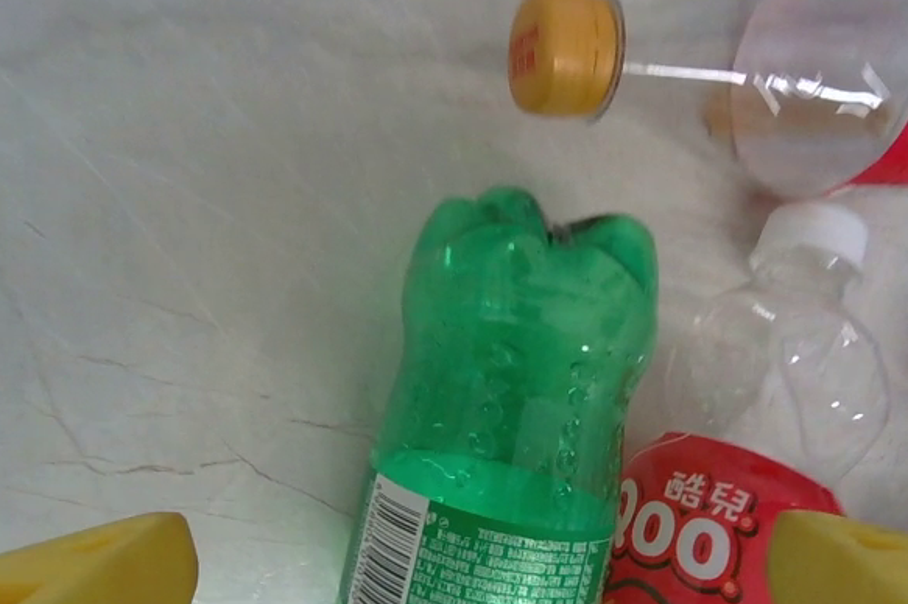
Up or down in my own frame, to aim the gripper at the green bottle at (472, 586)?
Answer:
down
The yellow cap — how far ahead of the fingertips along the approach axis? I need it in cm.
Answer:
~8.4 cm
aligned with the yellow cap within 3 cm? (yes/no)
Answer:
no
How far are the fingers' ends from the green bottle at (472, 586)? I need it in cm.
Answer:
~3.2 cm
